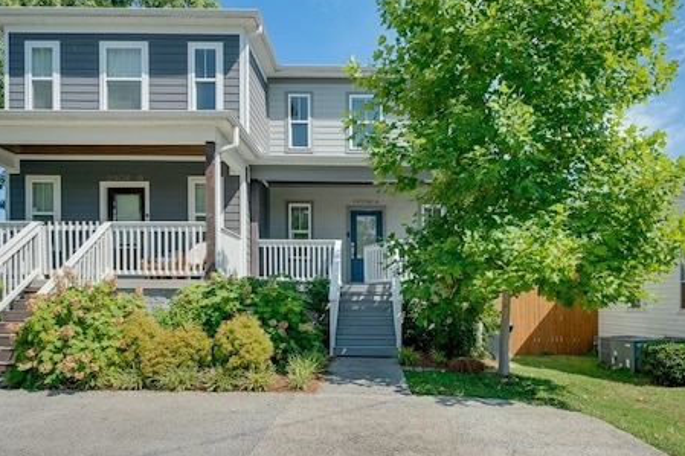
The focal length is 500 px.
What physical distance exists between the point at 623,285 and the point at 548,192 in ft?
5.15

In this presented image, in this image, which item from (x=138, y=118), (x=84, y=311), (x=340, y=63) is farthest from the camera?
(x=340, y=63)

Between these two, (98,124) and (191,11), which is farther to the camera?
(191,11)

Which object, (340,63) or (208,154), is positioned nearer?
(208,154)

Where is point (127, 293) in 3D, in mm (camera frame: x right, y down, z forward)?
(-3763, 1148, 8966)

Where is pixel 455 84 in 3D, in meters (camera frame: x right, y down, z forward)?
(1.71, -2.17, 7.48)

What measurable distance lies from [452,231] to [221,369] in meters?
3.92

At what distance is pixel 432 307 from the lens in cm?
797

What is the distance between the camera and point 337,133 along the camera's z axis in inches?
554

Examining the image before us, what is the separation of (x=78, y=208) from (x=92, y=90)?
9.51ft

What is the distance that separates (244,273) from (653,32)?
9.31 m

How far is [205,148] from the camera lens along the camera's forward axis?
1051cm

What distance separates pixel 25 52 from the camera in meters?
12.4

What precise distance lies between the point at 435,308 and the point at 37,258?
7.39 m

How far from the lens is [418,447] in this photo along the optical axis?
465 centimetres

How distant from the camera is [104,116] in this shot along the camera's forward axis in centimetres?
947

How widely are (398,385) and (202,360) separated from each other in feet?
9.17

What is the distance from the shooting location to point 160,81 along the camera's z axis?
12175 mm

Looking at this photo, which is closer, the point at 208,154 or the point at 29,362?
the point at 29,362

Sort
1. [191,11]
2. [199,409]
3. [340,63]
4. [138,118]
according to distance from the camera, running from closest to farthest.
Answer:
[199,409]
[138,118]
[191,11]
[340,63]

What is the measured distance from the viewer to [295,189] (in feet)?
47.6

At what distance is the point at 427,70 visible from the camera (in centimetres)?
736

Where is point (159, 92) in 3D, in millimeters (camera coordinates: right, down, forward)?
(-4385, -3268, 12188)
